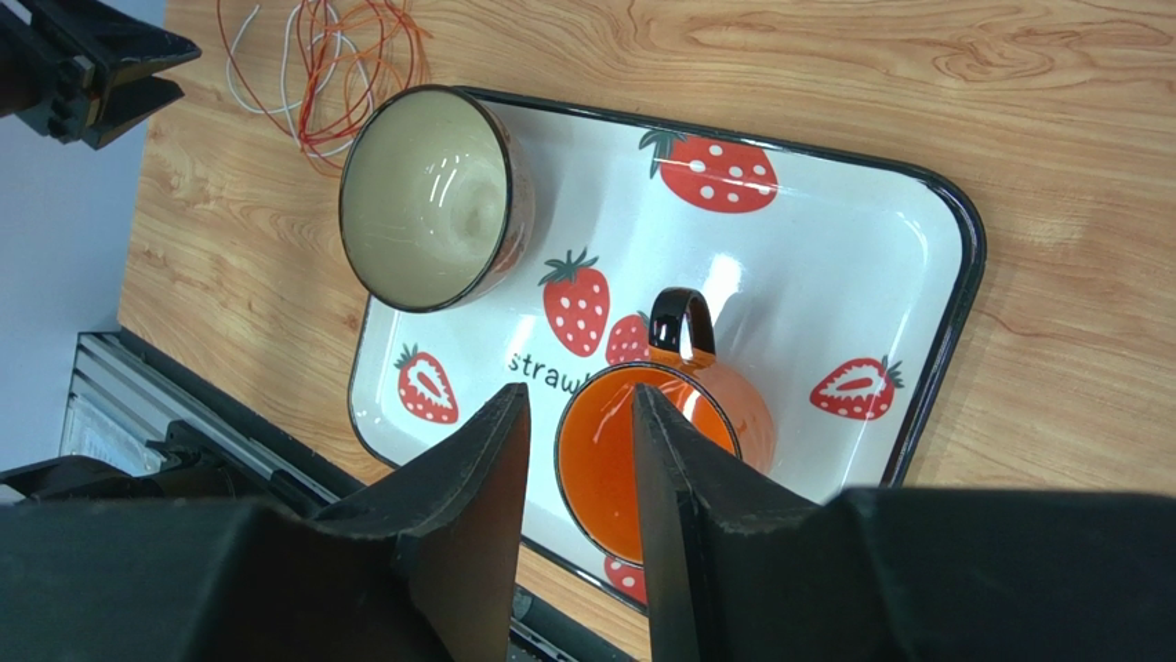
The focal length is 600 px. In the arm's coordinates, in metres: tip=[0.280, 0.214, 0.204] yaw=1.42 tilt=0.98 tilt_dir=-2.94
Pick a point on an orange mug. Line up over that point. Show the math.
Orange mug: at (717, 399)
Where the gripper would land: (715, 370)
Error right in the image ≈ 0.006 m
Error up in the image ≈ -0.010 m
Image right, in the arm's axes = (cos(yaw), sin(yaw)) = (cos(1.42), sin(1.42)) = (0.150, 0.989)
Image up, in the arm's axes = (-sin(yaw), cos(yaw)) = (-0.989, 0.150)
Move = error right × image right + error up × image up = 0.006 × (0.150, 0.989) + (-0.010) × (-0.989, 0.150) = (0.011, 0.004) m
Target = tip + move = (0.280, 0.214) + (0.011, 0.004) = (0.291, 0.218) m
Distance to move = √(0.011² + 0.004²) = 0.012 m
Lined up already (within 0.02 m)? 0.012 < 0.02, so yes
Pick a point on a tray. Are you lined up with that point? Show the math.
Tray: at (834, 265)
Where the gripper would land: (715, 370)
Error right in the image ≈ 0.044 m
Error up in the image ≈ 0.050 m
Image right, in the arm's axes = (cos(yaw), sin(yaw)) = (cos(1.42), sin(1.42)) = (0.150, 0.989)
Image up, in the arm's axes = (-sin(yaw), cos(yaw)) = (-0.989, 0.150)
Move = error right × image right + error up × image up = 0.044 × (0.150, 0.989) + 0.050 × (-0.989, 0.150) = (-0.043, 0.051) m
Target = tip + move = (0.280, 0.214) + (-0.043, 0.051) = (0.237, 0.265) m
Distance to move = √((-0.043)² + 0.051²) = 0.067 m
Lined up (within 0.02 m)? 0.067 ≥ 0.02, so no
